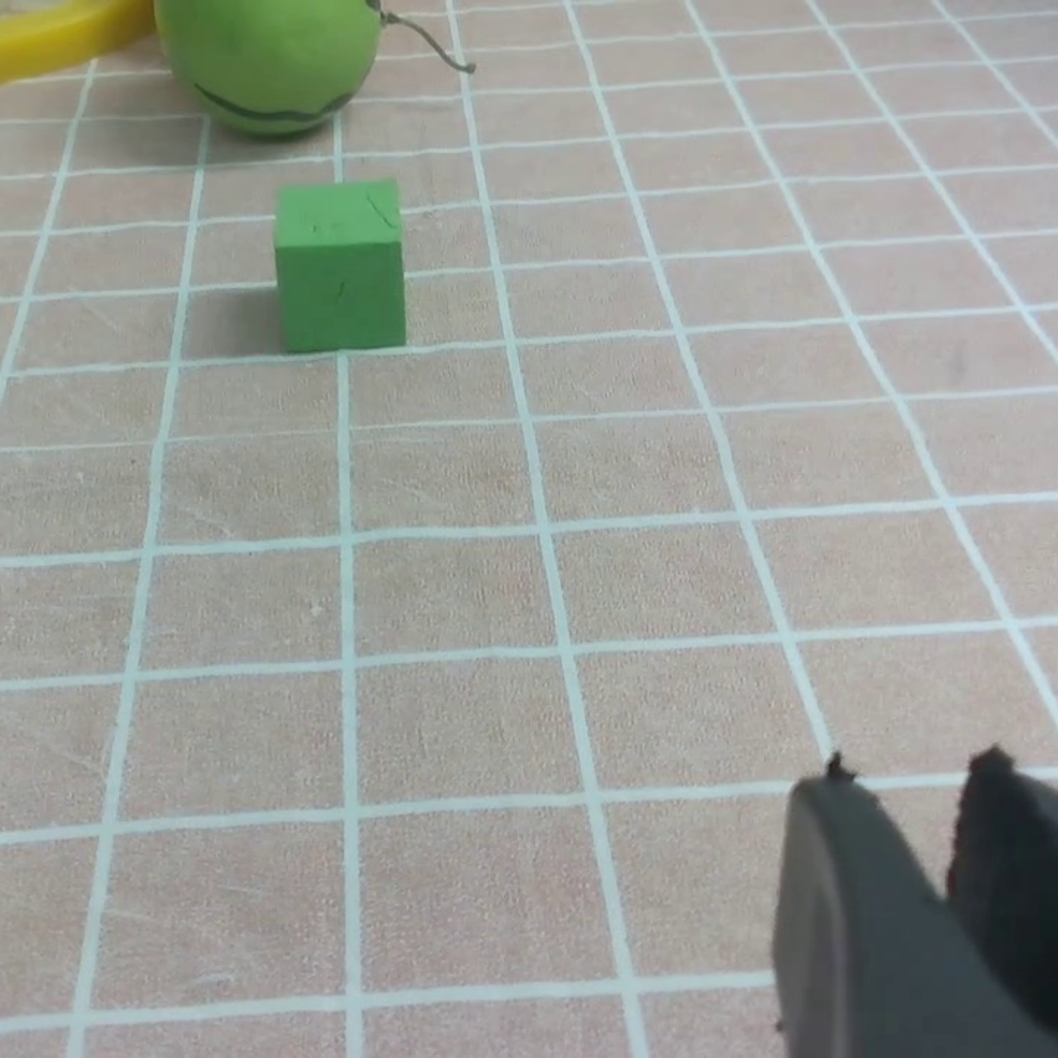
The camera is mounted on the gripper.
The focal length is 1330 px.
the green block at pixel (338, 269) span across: 35 millimeters.
